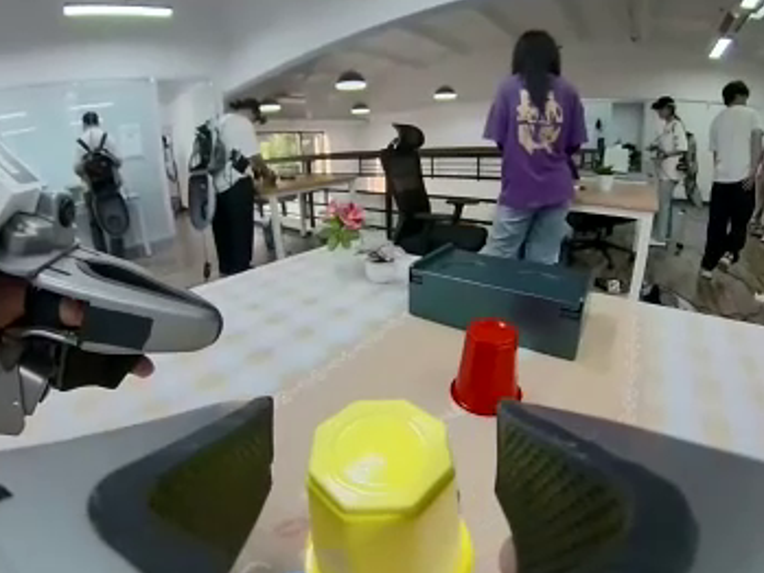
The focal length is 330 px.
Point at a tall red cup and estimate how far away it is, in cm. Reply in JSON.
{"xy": [487, 379], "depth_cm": 28.7}
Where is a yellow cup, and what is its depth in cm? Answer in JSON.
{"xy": [375, 462], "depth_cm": 9.1}
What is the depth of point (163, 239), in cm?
391.7
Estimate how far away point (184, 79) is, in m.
3.765
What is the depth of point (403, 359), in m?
0.388
